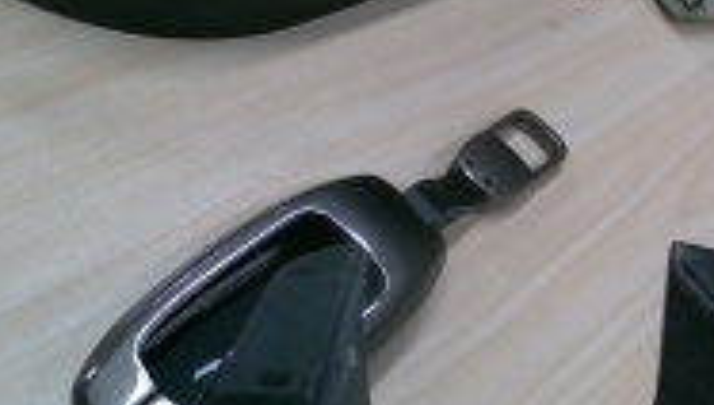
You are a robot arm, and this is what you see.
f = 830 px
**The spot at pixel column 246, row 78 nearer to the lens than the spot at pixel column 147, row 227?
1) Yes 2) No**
2

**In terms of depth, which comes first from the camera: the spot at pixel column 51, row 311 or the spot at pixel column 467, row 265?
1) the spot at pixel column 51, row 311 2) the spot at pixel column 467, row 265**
1

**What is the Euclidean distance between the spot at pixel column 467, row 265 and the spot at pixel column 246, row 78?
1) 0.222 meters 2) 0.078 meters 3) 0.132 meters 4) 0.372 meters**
2

